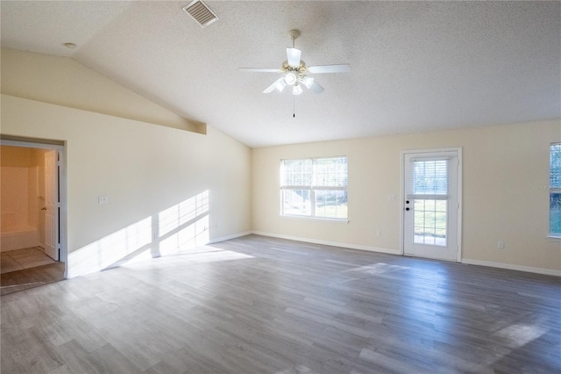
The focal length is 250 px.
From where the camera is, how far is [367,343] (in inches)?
87.7

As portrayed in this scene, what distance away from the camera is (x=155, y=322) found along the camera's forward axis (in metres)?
2.58

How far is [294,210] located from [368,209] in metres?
1.91

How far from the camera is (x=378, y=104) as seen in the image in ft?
13.3

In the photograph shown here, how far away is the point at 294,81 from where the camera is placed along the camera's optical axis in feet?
8.64

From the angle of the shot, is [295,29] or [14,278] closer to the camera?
[295,29]

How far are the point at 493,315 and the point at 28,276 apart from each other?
20.6 ft

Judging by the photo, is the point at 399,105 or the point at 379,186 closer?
the point at 399,105

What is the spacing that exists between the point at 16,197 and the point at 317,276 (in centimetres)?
681

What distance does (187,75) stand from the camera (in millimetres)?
3979

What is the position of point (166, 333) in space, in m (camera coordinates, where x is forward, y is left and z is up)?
(2.40, 1.08, -1.39)

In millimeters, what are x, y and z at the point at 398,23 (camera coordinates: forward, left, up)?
(2555, -1199, 1662)

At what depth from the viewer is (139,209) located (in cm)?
467

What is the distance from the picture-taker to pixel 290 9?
2555 millimetres

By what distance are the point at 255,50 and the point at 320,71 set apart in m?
1.12

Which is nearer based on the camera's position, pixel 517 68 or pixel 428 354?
pixel 428 354

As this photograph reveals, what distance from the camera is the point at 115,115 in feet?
15.1

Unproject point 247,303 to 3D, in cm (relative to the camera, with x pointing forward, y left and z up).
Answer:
(299, 39, -138)

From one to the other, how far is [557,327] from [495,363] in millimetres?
1110

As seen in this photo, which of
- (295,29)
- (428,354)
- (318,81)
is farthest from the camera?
(318,81)

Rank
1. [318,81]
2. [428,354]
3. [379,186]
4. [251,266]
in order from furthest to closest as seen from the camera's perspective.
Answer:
[379,186] > [251,266] > [318,81] > [428,354]

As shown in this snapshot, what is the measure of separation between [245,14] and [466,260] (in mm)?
5148

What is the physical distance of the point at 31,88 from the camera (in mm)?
3678
